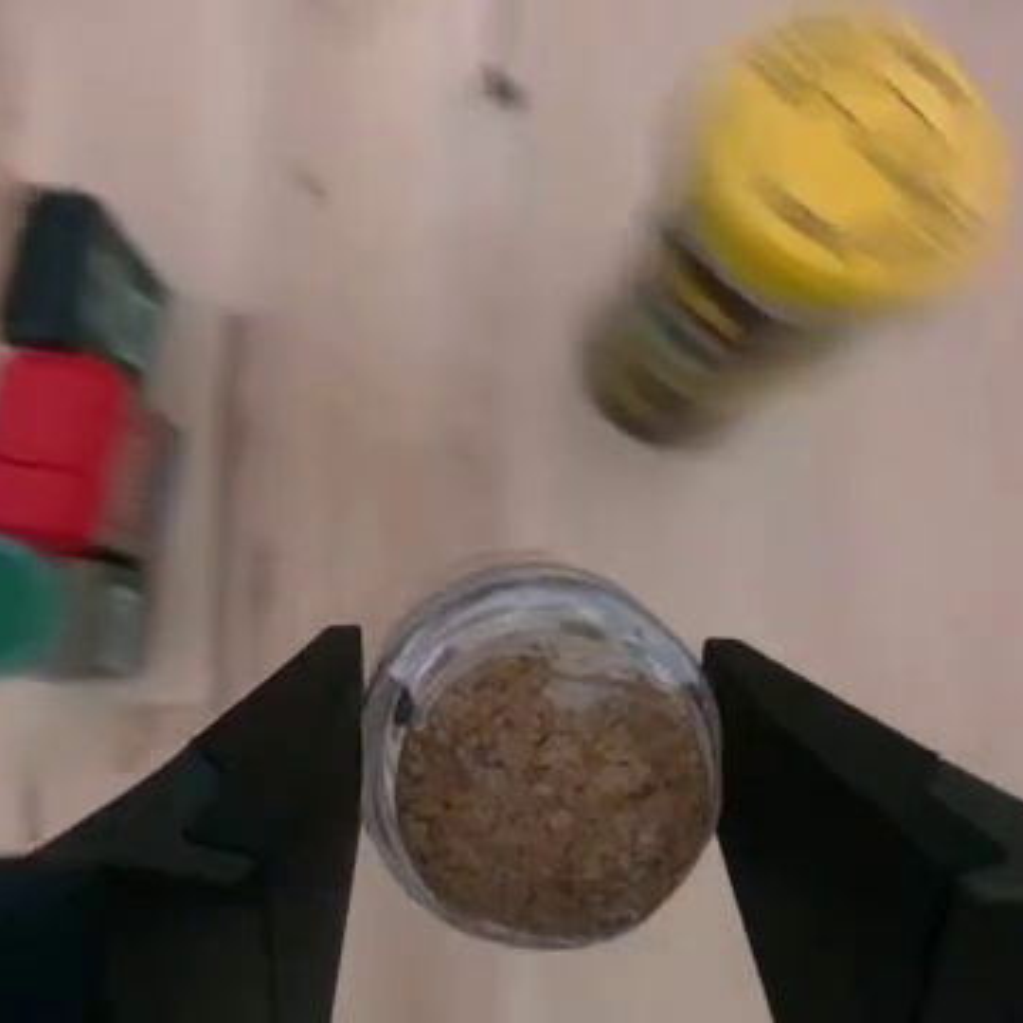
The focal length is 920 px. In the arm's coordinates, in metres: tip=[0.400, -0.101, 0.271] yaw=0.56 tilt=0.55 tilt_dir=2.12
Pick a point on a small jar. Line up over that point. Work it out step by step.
Small jar: at (544, 780)
Where the gripper would land: (539, 675)
Error right in the image ≈ -0.002 m
Error up in the image ≈ -0.011 m
Image right, in the arm's axes = (cos(yaw), sin(yaw)) = (cos(0.56), sin(0.56)) = (0.847, 0.531)
Image up, in the arm's axes = (-sin(yaw), cos(yaw)) = (-0.531, 0.847)
Move = error right * image right + error up * image up = -0.002 * (0.847, 0.531) + (-0.011) * (-0.531, 0.847) = (0.004, -0.010) m
Goal = tip + move = (0.400, -0.101) + (0.004, -0.010) = (0.404, -0.111) m
Length of the move = sqrt(0.004^2 + (-0.010)^2) = 0.011 m
Already lined up (within 0.02 m)? 0.011 < 0.02, so yes
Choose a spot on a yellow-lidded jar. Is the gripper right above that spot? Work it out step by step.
Yellow-lidded jar: at (848, 180)
Where the gripper would land: (539, 675)
Error right in the image ≈ 0.049 m
Error up in the image ≈ 0.072 m
Image right, in the arm's axes = (cos(yaw), sin(yaw)) = (cos(0.56), sin(0.56)) = (0.847, 0.531)
Image up, in the arm's axes = (-sin(yaw), cos(yaw)) = (-0.531, 0.847)
Move = error right * image right + error up * image up = 0.049 * (0.847, 0.531) + 0.072 * (-0.531, 0.847) = (0.003, 0.087) m
Goal = tip + move = (0.400, -0.101) + (0.003, 0.087) = (0.403, -0.014) m
Length of the move = sqrt(0.003^2 + 0.087^2) = 0.087 m
Lined up (within 0.02 m)? 0.087 >= 0.02, so no
